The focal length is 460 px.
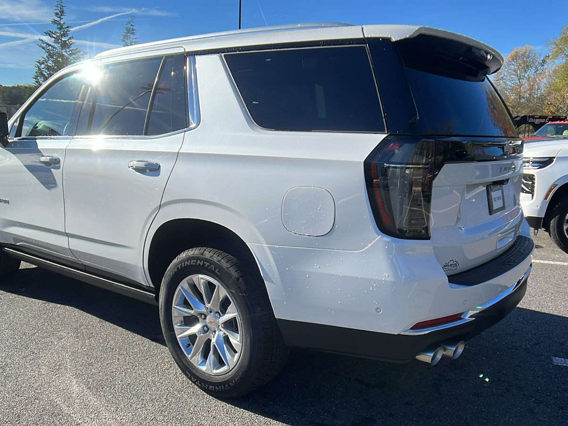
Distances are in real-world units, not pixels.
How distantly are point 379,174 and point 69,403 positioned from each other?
201cm

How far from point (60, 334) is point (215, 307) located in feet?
4.92

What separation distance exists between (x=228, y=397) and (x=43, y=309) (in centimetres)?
204

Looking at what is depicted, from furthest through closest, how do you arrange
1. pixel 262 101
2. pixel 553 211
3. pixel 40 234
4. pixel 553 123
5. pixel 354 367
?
pixel 553 123
pixel 553 211
pixel 40 234
pixel 354 367
pixel 262 101

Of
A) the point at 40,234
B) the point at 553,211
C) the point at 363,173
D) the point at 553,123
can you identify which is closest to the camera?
the point at 363,173

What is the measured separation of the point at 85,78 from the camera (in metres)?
3.25

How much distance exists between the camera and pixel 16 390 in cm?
250

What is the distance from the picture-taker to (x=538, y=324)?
3.50 metres

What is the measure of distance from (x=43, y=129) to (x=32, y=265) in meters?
2.10

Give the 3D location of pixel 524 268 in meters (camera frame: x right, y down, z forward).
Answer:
(1.33, 0.30, 2.56)

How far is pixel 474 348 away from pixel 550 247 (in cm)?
345

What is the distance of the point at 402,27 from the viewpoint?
6.81 feet

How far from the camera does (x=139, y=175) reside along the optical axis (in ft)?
8.61

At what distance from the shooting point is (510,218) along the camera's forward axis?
104 inches

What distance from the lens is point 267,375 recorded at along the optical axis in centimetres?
230

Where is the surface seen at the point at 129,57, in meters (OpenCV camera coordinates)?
(-1.02, -1.03, 2.97)

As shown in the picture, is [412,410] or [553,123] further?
[553,123]

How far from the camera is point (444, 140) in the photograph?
6.48ft

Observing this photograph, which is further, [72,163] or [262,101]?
[72,163]

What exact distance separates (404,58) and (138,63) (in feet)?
5.68

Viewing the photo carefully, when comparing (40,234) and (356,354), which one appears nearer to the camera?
(356,354)

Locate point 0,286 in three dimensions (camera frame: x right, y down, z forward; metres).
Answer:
(-2.62, 0.68, 4.12)

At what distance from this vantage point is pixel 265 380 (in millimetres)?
2318
